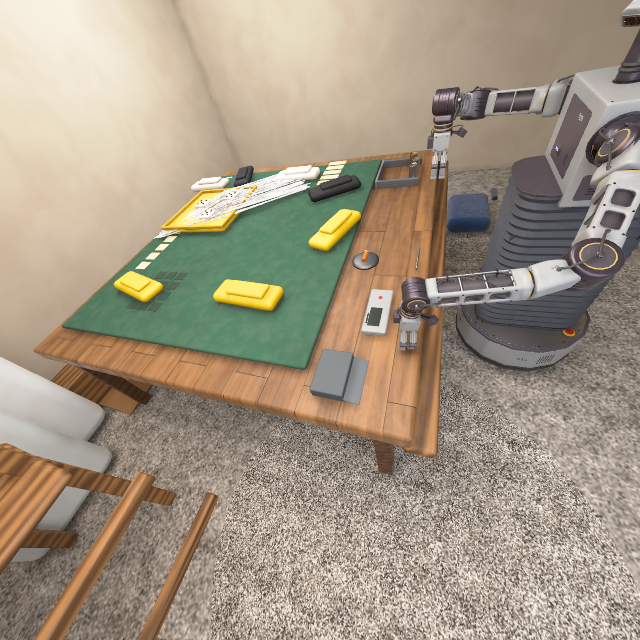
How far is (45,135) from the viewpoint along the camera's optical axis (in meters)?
1.898

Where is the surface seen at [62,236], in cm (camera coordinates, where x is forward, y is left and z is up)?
(204.1, 194.8, 63.2)

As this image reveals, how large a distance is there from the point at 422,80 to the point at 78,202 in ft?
10.596

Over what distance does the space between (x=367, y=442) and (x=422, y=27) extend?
3.374 metres

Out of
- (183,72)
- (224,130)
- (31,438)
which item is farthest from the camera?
(224,130)

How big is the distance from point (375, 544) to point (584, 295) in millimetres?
1417

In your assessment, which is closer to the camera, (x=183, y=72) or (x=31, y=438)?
(x=31, y=438)

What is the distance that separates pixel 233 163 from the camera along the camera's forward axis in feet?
12.126

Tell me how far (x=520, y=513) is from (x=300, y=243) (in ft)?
5.193

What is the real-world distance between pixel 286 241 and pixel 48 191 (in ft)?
6.229

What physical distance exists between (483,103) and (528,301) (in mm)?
891

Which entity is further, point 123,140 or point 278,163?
point 278,163

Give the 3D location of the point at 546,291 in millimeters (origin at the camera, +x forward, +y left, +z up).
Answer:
(661, -555, 70)

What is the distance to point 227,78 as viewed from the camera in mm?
3050

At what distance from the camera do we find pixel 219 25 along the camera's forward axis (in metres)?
2.717

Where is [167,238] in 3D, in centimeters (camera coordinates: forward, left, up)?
(179.7, 101.6, 54.3)

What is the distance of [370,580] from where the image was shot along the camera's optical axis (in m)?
1.113

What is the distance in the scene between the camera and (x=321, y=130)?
125.16 inches

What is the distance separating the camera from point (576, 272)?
634mm

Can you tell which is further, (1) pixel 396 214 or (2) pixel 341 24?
(2) pixel 341 24

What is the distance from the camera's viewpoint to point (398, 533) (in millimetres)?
1189

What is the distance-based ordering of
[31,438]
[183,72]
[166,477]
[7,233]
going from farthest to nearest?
[183,72] > [7,233] > [166,477] > [31,438]

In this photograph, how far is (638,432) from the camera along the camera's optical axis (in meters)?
1.238
